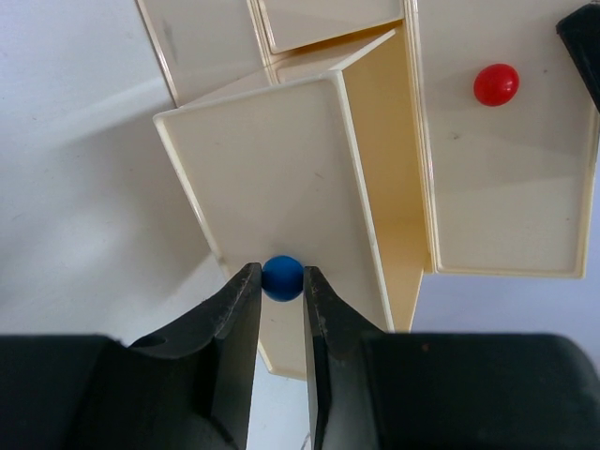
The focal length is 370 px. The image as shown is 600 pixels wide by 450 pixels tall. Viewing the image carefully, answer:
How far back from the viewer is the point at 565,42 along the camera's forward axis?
0.503ft

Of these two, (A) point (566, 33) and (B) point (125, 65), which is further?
(B) point (125, 65)

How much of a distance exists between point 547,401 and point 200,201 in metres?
0.142

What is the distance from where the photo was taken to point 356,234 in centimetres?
13.3

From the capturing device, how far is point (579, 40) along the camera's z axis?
0.150 m

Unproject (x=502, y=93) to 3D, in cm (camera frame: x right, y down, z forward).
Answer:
(9.7, -6.5, 17.1)

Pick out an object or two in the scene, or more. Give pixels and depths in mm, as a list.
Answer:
- table (75,281): 188 mm
- pulled-out drawer (272,178): 134 mm
- blue knob (282,278): 144 mm

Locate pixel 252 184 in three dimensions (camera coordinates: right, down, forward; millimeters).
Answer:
(-16, -18, 139)

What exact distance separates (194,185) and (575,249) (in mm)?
207

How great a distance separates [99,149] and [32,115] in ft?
0.116

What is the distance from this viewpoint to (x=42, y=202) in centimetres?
17.4

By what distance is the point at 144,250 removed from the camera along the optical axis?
0.227m

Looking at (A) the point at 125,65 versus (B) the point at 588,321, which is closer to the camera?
(A) the point at 125,65

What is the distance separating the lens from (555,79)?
0.173 meters

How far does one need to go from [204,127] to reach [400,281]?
16.7cm

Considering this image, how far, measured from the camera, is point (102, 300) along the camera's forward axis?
0.660 feet

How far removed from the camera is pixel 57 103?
181mm
